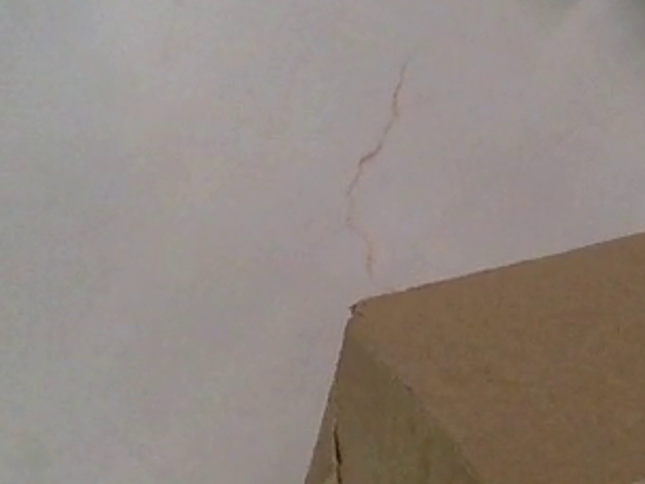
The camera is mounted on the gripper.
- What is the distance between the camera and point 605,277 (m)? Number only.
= 0.118
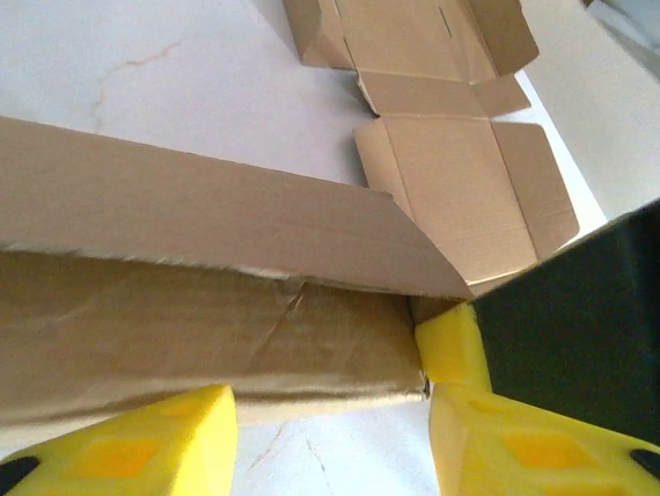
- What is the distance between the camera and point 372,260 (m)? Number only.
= 0.111
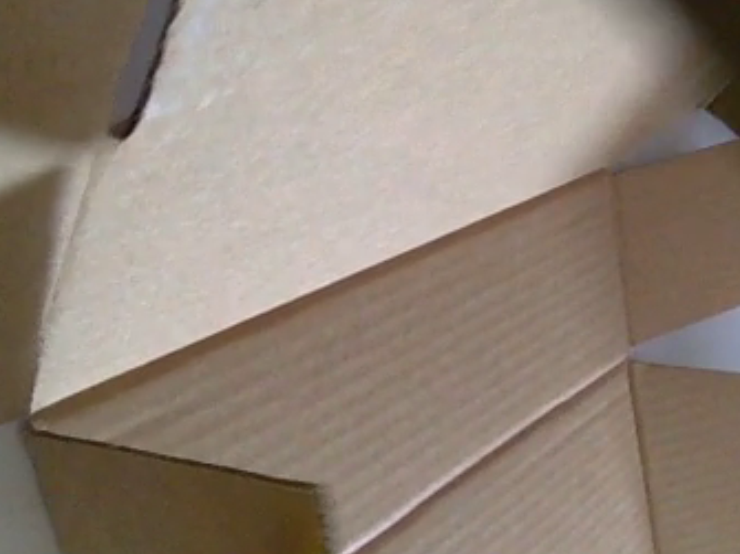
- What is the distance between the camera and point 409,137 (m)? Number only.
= 0.168
